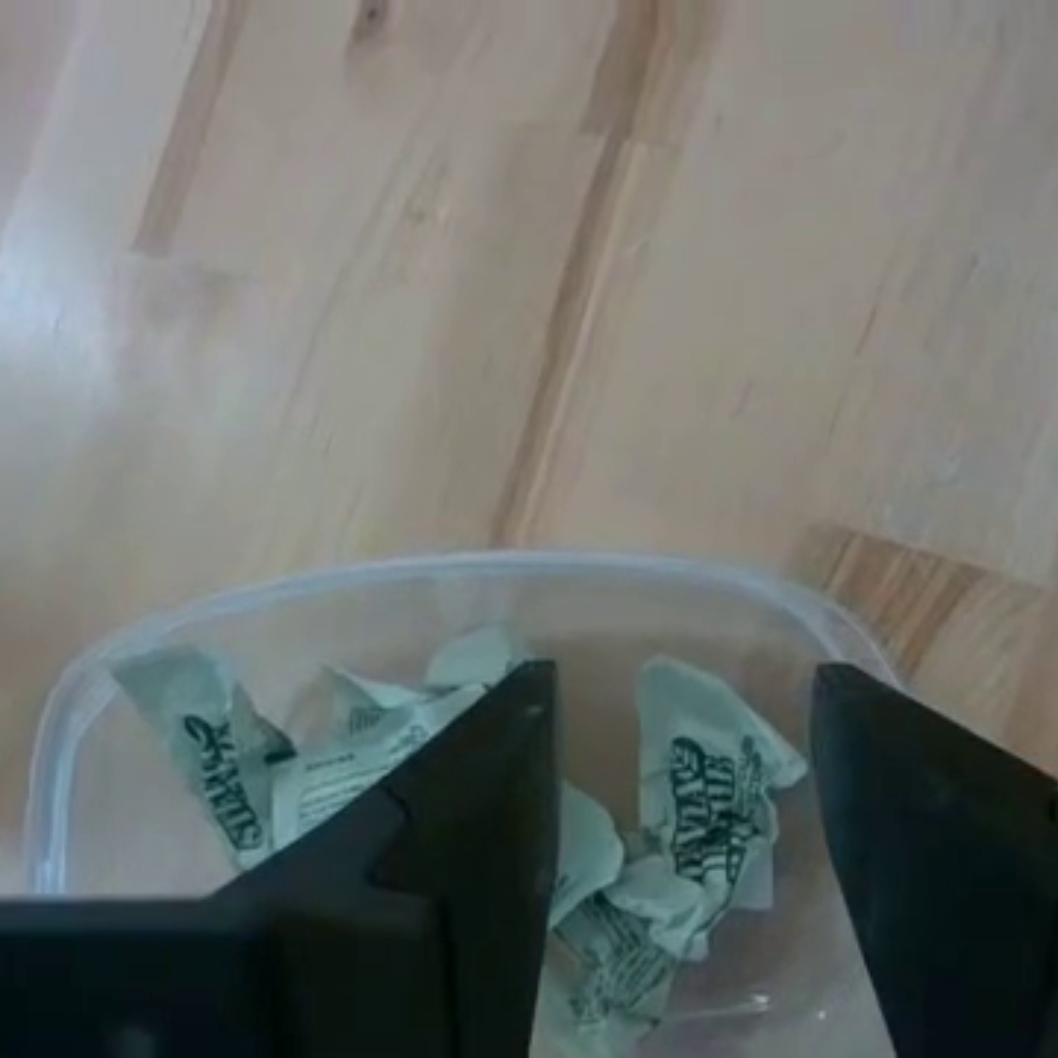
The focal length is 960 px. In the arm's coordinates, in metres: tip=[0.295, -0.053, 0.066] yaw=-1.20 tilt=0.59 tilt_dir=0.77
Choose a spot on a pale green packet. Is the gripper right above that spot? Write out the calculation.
Pale green packet: pixel (224, 747)
Going straight down, the gripper lands at: (745, 708)
Gap right in the image ≈ -0.091 m
Gap up in the image ≈ -0.006 m
Image right, in the arm's axes = (cos(yaw), sin(yaw)) = (cos(-1.20), sin(-1.20)) = (0.362, -0.932)
Image up, in the arm's axes = (-sin(yaw), cos(yaw)) = (0.932, 0.362)
Move = gap right × image right + gap up × image up = -0.091 × (0.362, -0.932) + (-0.006) × (0.932, 0.362) = (-0.039, 0.083) m
New position = tip + move = (0.295, -0.053) + (-0.039, 0.083) = (0.256, 0.030) m
Distance to move = √((-0.039)² + 0.083²) = 0.092 m
Lined up (within 0.02 m)? 0.092 ≥ 0.02, so no
